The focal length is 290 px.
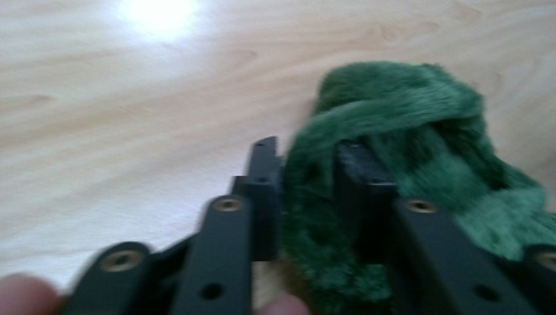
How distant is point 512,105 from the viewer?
20.7 cm

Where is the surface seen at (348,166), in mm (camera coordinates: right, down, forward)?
(21, 2, 84)

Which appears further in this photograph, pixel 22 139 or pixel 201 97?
pixel 201 97

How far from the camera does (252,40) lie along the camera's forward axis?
16.0 cm

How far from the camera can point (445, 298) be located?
0.154 feet

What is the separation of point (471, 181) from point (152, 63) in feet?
0.489

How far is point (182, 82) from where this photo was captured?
0.445ft

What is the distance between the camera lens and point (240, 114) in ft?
0.449

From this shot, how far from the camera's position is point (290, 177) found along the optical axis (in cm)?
9.6

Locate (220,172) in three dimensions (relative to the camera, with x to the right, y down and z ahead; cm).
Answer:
(-2.5, 0.6, 12.2)

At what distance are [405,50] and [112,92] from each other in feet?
0.603

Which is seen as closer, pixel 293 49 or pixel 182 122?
pixel 182 122

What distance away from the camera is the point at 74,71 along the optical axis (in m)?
0.122

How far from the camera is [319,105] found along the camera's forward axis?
0.127 metres

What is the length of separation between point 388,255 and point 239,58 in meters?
0.121

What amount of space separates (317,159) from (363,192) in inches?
0.99

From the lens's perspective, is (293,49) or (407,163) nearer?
(407,163)

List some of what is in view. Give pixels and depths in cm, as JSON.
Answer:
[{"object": "green garment", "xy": [418, 131], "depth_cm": 10.7}]
